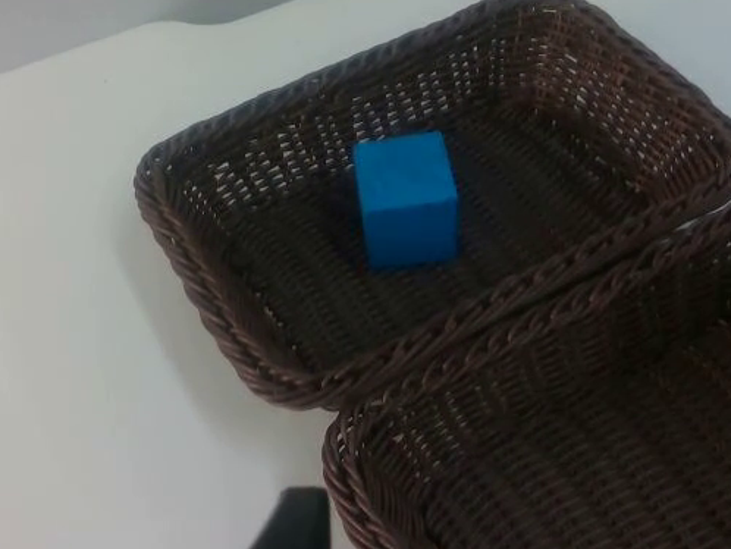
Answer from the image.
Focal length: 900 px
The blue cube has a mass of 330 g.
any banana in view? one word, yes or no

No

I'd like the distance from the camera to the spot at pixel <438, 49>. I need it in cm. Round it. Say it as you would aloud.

fifty-four centimetres

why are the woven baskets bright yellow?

The woven baskets aren't bright yellow, they're dark brown.

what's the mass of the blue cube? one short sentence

The blue cube has a mass of 330 g.

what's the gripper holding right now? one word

Nothing

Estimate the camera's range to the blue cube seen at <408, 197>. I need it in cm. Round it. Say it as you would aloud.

forty-six centimetres

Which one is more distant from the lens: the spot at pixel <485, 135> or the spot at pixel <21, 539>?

the spot at pixel <485, 135>

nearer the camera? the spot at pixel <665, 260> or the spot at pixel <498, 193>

the spot at pixel <665, 260>

